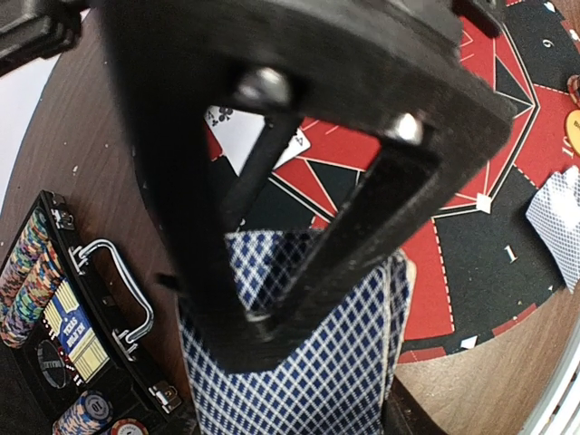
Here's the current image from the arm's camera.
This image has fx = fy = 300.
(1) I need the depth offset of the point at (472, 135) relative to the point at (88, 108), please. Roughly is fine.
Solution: -10 inches
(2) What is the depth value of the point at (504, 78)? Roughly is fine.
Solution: 8 inches
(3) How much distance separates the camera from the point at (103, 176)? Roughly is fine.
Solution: 11 inches
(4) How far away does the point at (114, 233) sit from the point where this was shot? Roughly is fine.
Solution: 10 inches
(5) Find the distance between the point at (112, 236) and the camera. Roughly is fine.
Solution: 10 inches
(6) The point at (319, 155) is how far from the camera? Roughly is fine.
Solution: 9 inches
